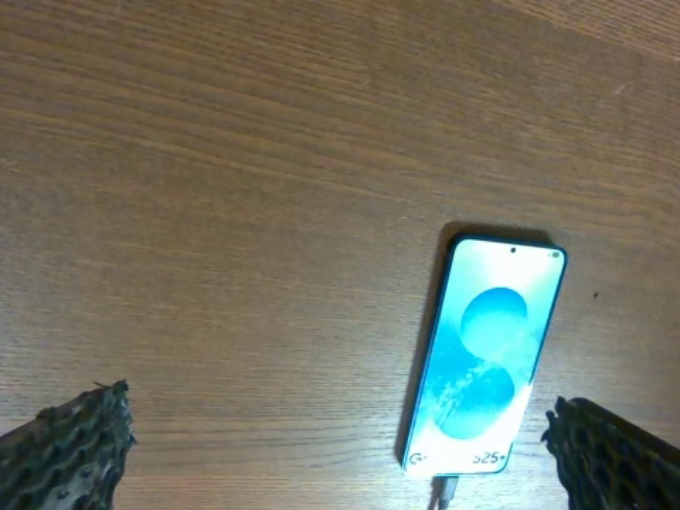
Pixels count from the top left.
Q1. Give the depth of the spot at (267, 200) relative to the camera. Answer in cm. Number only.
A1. 23.2

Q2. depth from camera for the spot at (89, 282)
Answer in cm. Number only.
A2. 22.4

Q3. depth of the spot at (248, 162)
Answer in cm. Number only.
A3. 22.5

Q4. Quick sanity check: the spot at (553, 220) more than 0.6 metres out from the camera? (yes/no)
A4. no

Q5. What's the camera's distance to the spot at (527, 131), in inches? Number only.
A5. 9.9

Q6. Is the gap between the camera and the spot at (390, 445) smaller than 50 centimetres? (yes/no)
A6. yes

